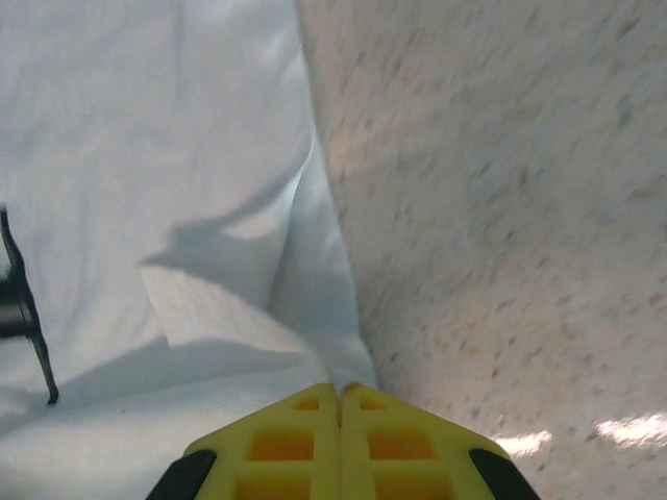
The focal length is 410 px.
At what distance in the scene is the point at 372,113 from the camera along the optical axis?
0.149m

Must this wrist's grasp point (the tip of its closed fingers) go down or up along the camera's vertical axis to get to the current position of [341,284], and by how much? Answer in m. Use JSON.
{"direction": "up", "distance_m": 0.023}

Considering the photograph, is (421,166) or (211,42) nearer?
(421,166)

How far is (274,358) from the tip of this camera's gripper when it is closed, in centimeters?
8.7

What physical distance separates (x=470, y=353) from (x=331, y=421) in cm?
8.6

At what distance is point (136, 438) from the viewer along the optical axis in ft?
0.699

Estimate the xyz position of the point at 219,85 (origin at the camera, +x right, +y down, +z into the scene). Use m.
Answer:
(-0.049, -0.072, 0.173)

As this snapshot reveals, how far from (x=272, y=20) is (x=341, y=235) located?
90 mm

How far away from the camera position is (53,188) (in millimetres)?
219

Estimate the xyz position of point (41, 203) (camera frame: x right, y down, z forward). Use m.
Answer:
(-0.163, -0.028, 0.224)

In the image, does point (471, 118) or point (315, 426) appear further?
point (471, 118)

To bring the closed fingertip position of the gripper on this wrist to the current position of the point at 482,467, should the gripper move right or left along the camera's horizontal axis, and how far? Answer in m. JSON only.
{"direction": "right", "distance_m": 0.020}

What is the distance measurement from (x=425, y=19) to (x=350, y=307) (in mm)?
107

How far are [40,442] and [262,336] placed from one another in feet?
0.556

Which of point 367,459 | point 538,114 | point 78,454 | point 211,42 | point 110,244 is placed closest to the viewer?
point 367,459

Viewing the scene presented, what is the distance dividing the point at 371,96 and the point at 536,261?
3.21 inches

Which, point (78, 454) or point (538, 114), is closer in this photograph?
point (538, 114)

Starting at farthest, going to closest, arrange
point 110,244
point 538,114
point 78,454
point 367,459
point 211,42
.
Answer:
1. point 78,454
2. point 110,244
3. point 211,42
4. point 538,114
5. point 367,459

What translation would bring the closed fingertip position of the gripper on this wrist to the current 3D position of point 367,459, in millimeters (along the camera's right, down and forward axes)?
(3, -4, -32)

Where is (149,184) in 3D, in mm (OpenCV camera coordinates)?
(-88, -33, 193)

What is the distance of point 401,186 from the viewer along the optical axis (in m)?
0.148

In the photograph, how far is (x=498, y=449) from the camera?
2.51 inches

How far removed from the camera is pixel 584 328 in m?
0.130

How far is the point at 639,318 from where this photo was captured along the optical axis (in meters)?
0.124

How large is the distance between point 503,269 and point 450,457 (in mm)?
89

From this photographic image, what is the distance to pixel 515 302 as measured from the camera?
0.449 ft

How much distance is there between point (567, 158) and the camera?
127 mm
